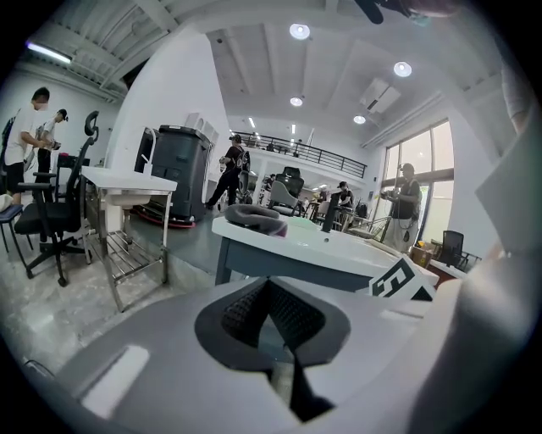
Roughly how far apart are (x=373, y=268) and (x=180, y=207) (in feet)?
4.67

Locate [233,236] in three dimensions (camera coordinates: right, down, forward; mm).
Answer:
(-68, 45, 255)

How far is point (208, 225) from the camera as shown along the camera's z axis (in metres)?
1.54

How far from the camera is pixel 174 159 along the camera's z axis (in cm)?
102.3

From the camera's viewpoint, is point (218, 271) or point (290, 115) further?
point (290, 115)

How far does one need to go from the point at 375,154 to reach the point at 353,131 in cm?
159.9

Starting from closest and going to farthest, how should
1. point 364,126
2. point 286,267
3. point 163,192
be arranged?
point 286,267, point 163,192, point 364,126

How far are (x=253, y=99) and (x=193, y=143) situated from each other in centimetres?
674.5

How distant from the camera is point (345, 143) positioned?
550.1 cm

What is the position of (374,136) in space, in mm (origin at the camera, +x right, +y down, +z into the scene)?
(5058, -3642, 4333)

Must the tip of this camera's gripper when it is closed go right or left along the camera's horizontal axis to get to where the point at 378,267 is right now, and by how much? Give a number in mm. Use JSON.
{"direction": "right", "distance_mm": 239}

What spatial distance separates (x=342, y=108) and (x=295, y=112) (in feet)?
7.64

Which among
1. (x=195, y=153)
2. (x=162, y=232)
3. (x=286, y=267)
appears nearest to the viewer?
(x=286, y=267)

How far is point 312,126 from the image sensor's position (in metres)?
5.64

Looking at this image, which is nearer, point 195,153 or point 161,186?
point 161,186

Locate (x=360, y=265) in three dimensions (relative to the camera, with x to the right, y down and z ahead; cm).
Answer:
(19.7, 10.9, 22.2)

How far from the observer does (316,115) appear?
521.3cm

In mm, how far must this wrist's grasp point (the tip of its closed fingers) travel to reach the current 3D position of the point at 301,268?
162

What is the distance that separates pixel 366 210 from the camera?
175.73 inches

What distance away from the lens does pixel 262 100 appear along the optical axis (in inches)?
207.53

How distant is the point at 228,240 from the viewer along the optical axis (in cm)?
26.8

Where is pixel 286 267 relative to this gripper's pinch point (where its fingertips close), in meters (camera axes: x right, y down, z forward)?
(0.034, 0.058, 0.142)

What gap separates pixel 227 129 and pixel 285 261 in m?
4.47

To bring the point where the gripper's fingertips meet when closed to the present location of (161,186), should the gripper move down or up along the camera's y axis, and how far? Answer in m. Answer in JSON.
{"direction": "up", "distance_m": 0.214}

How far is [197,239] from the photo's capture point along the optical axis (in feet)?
3.56

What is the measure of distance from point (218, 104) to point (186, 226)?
3344 millimetres

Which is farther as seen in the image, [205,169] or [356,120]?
[356,120]
